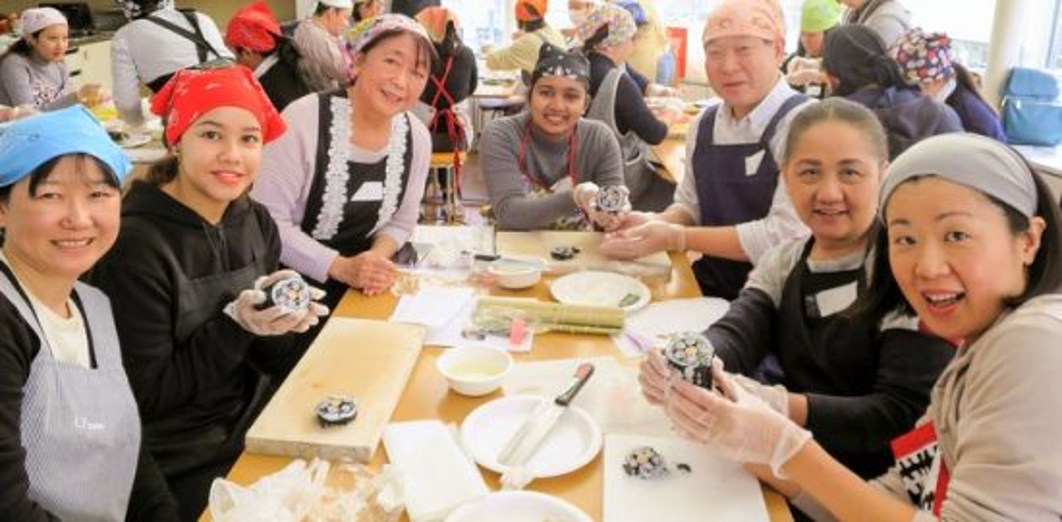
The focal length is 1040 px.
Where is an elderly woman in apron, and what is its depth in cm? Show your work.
Pixel: (817, 300)
Opposite edges: (821, 103), (837, 459)
Size in pixels = √((837 - 821)² + (459 - 103)²) = 356 px
Physical size ≈ 64.1 cm
Depth = focal length · physical size / size in pixels = 1040 · 64.1 / 356 = 187.3 cm
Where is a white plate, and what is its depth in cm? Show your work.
Pixel: (553, 449)
Opposite edges: (462, 428), (599, 445)
Size in pixels = √((599 - 462)² + (445 - 428)²) = 138 px
Physical size ≈ 22.2 cm
Depth = focal length · physical size / size in pixels = 1040 · 22.2 / 138 = 167.3 cm
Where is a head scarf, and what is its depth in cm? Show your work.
Pixel: (966, 169)
Opposite edges: (896, 159), (1032, 178)
Size in pixels = √((1032 - 896)² + (178 - 159)²) = 137 px
Physical size ≈ 18.5 cm
Depth = focal length · physical size / size in pixels = 1040 · 18.5 / 137 = 140.4 cm
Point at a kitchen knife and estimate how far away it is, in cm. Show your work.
Pixel: (541, 422)
Opposite edges: (503, 464), (591, 364)
Size in pixels = √((591 - 503)² + (464 - 364)²) = 133 px
Physical size ≈ 21.3 cm
Depth = focal length · physical size / size in pixels = 1040 · 21.3 / 133 = 166.6 cm
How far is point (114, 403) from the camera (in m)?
1.721
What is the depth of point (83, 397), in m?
1.664
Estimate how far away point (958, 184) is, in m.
1.409
